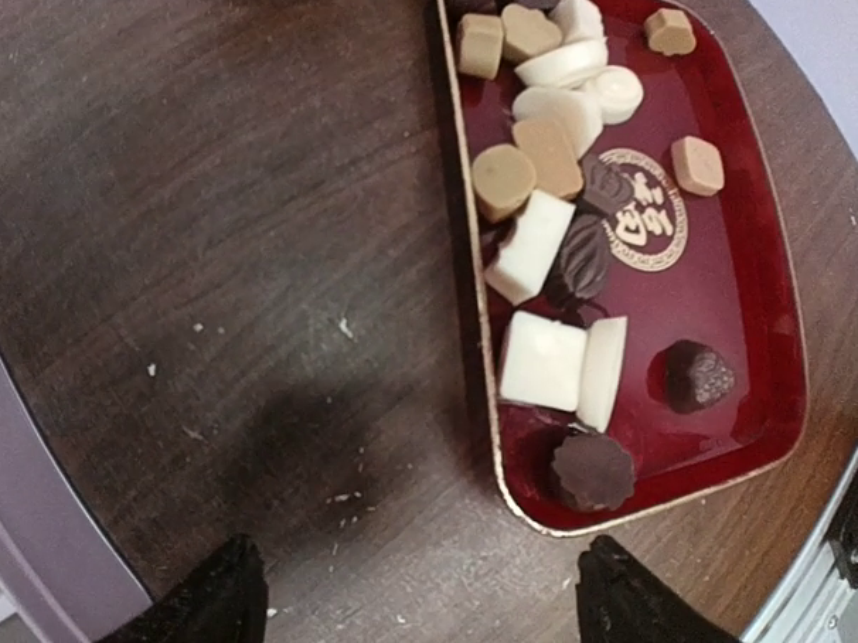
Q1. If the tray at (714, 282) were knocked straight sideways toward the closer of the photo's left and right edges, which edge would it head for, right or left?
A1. right

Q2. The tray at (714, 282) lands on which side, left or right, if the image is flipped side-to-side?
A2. left

